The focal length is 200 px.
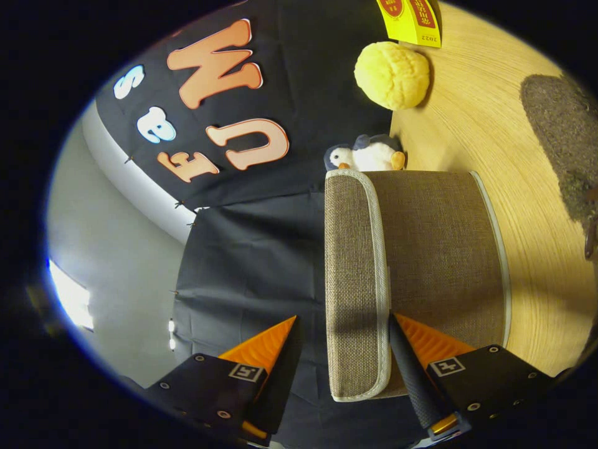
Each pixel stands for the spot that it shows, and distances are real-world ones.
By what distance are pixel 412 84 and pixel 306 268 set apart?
872 millimetres

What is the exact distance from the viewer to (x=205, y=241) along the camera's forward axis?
122.5cm

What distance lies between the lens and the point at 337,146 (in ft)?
1.653

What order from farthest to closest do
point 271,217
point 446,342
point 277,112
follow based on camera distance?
point 271,217 > point 277,112 > point 446,342

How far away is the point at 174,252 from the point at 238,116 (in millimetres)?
2498

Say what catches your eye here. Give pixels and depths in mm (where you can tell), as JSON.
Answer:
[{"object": "penguin toy", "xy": [369, 154], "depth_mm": 461}, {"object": "brown shoe", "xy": [587, 168]}, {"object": "storage box", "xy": [418, 274], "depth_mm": 144}, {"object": "yellow carton", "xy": [409, 19]}, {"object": "tabletop", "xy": [537, 262]}, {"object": "yellow bun-shaped toy", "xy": [392, 75]}]

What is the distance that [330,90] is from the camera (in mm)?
508

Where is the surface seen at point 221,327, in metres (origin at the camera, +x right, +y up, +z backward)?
(-0.453, -0.613, -0.916)

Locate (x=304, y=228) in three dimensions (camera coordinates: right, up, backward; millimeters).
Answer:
(26, -23, -1031)

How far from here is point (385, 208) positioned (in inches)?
6.78

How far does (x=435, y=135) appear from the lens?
26.0 cm

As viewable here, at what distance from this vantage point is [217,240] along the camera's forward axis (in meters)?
1.193

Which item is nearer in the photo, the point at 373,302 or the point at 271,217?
the point at 373,302

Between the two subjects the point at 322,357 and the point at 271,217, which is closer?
the point at 322,357

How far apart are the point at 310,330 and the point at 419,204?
80.4 cm

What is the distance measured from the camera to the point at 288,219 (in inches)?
42.68

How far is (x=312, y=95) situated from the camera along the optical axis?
53.4 centimetres

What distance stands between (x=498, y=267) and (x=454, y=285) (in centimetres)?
6.1
